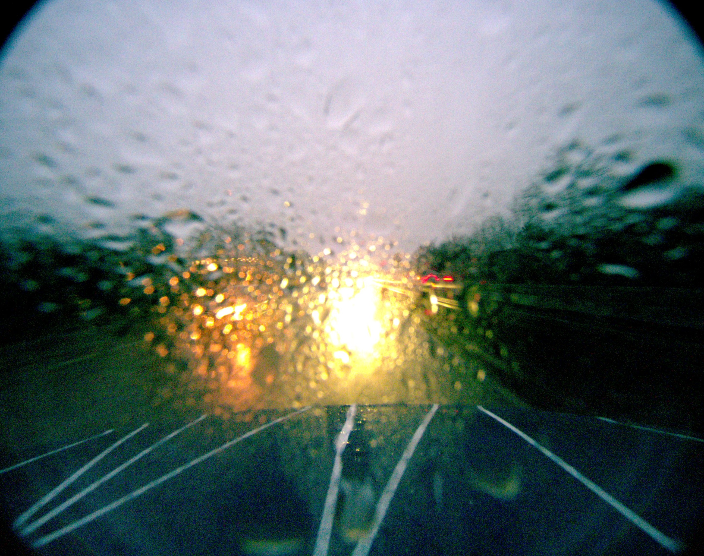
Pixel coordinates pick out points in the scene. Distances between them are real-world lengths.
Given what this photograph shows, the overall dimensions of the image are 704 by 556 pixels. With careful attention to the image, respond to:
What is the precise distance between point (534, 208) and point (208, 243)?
4889 cm

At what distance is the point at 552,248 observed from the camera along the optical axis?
3151 cm

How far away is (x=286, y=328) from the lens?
28.4 ft

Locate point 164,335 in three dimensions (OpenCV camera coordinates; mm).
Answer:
(-6217, 1803, 8121)

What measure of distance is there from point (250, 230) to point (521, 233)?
1625 inches

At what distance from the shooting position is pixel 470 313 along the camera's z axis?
7.08 meters

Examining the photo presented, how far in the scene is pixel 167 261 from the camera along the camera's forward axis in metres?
14.9

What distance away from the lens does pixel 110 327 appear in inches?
391

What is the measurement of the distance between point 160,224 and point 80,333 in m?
8.79

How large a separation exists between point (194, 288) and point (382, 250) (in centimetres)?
1912

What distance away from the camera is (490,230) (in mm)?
42720

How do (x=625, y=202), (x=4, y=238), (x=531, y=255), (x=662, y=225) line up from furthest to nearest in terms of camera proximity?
1. (x=531, y=255)
2. (x=625, y=202)
3. (x=662, y=225)
4. (x=4, y=238)

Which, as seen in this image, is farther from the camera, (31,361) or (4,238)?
(4,238)

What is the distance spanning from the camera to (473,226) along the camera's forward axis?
4383 cm

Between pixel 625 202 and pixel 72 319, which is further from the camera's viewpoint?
pixel 625 202

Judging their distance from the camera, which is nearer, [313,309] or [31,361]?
[31,361]

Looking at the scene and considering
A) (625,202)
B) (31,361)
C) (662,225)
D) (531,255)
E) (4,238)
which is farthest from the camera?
(531,255)

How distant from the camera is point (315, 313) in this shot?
1214cm

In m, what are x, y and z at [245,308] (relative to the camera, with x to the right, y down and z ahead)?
(-3.65, 0.93, 8.35)

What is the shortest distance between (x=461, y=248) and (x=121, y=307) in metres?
54.8

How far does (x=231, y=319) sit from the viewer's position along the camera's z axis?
7834 millimetres

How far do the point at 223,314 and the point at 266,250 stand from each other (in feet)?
121

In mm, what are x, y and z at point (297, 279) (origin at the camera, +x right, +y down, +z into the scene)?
(-16108, -306, 70900)
